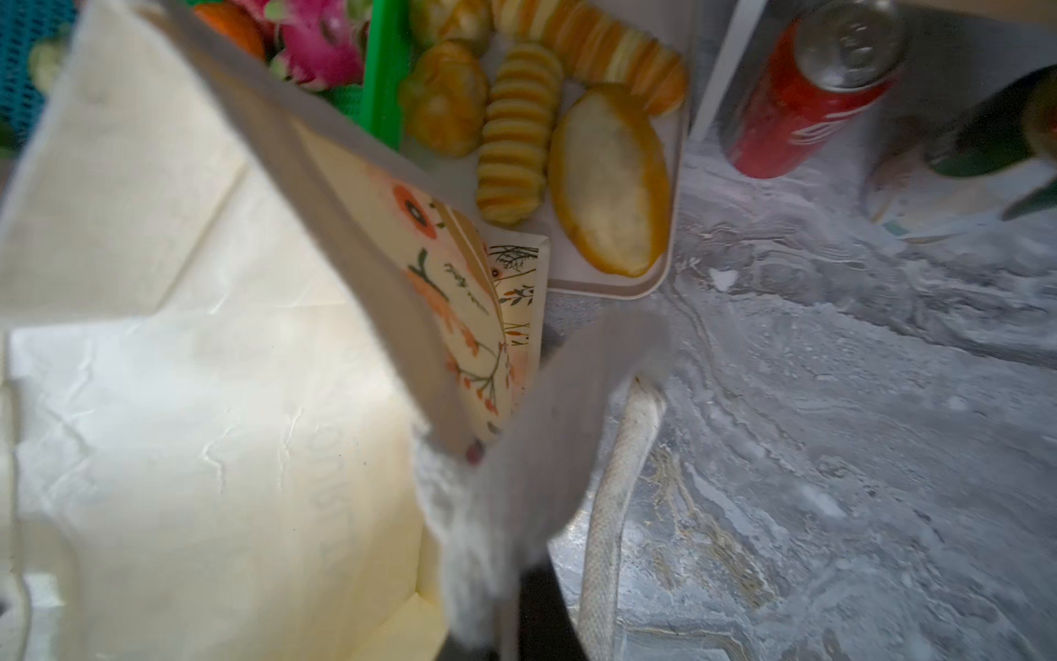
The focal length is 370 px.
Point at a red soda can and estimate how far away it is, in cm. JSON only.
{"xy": [838, 53], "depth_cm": 19.7}
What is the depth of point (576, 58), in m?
0.319
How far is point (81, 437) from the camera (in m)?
0.174
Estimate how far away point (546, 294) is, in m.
0.347
